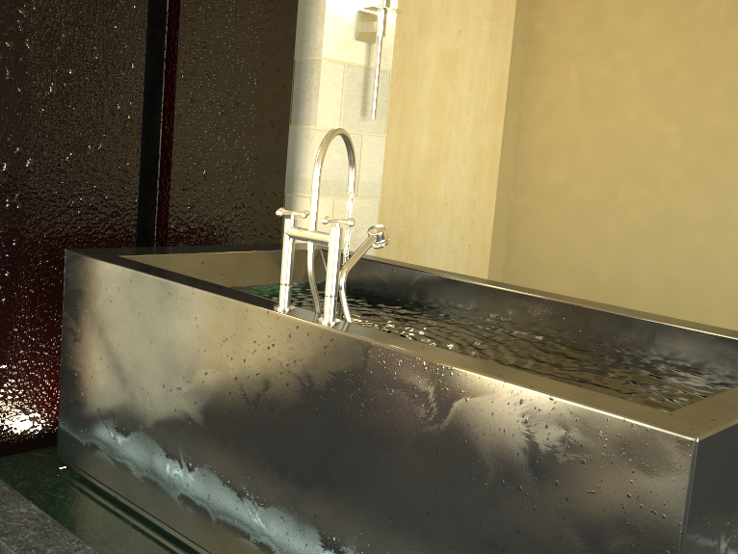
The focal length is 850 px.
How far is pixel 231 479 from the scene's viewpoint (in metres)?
2.25

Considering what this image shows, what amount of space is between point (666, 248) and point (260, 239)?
2.46 meters

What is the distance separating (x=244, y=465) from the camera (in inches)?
86.9

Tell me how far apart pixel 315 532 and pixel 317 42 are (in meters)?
2.44

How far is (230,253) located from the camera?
309cm

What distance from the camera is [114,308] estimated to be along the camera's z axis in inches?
103

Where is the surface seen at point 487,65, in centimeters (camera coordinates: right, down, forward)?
(73, -130, 519)

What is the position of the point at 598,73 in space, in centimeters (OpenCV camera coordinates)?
(139, -123, 512)

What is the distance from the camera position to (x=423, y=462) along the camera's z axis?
5.84 ft

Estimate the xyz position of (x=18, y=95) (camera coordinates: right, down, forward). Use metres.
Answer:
(-1.18, -0.61, 2.90)

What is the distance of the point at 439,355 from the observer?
1.79m

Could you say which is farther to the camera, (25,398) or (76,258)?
(25,398)

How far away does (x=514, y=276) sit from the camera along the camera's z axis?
5.62 m

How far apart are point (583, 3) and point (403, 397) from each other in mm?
4067

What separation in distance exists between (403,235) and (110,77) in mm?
2155

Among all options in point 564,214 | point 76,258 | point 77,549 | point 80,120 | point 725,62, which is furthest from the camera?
point 564,214

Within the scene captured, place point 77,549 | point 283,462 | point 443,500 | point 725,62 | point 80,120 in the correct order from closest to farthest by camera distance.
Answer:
point 443,500 < point 283,462 < point 77,549 < point 80,120 < point 725,62

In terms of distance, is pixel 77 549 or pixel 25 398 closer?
pixel 77 549

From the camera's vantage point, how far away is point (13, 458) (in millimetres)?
2963

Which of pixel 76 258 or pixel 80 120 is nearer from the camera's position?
pixel 76 258

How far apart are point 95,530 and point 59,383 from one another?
2.79 feet

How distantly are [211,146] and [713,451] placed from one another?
2.53 meters

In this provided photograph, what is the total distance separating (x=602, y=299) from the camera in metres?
5.18
